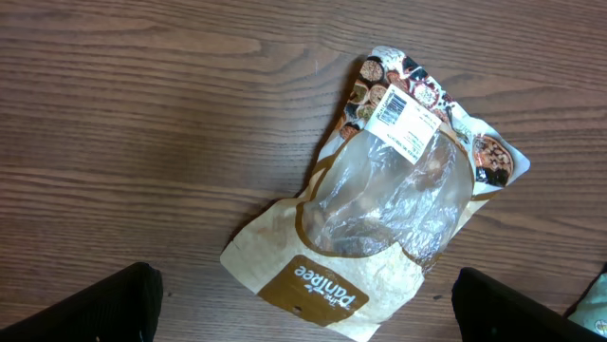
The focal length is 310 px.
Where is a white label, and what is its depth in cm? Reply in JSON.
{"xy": [403, 123], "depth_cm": 21.6}
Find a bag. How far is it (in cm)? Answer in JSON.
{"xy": [334, 256], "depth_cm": 22.2}
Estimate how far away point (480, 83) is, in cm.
27.3
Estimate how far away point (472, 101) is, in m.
0.274
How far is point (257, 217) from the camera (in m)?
0.264
